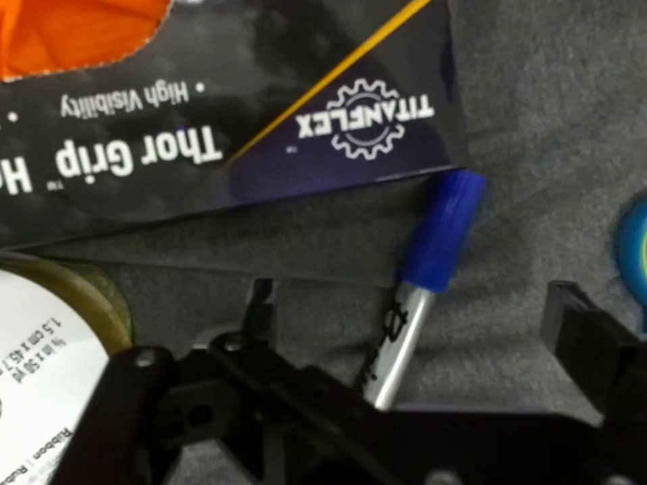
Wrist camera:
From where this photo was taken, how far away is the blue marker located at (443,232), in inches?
7.2
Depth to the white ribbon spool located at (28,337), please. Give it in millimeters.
168
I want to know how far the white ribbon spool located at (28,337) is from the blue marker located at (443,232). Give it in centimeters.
14.9
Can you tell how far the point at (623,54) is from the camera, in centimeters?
19.3
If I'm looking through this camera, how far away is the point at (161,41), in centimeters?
12.3
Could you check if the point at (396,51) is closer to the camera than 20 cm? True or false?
true
